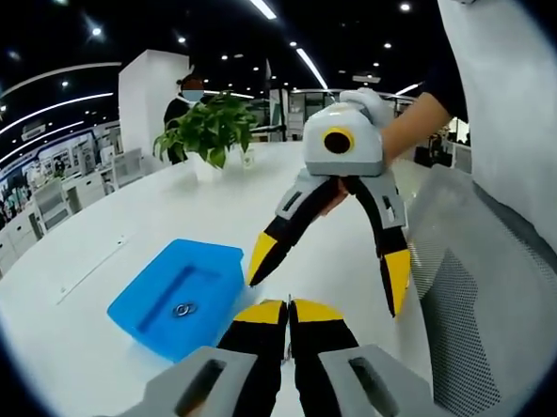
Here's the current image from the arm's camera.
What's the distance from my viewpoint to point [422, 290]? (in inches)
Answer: It's roughly 9.0 inches from the lens.
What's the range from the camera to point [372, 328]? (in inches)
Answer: Depth: 7.0 inches.
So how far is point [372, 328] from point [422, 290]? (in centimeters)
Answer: It comes to 13.0 centimeters.
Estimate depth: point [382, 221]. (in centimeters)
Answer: About 14.6 centimeters from the camera.
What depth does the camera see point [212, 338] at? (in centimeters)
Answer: I'd say 17.5 centimeters.
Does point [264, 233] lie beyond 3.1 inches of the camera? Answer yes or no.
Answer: Yes
